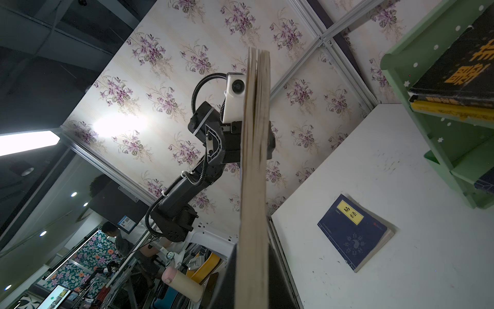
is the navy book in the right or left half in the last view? right
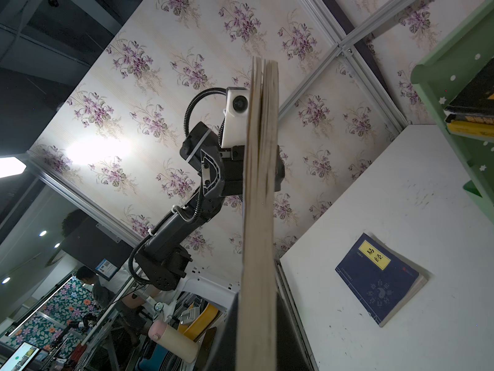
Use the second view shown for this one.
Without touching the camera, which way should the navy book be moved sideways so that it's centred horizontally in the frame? left
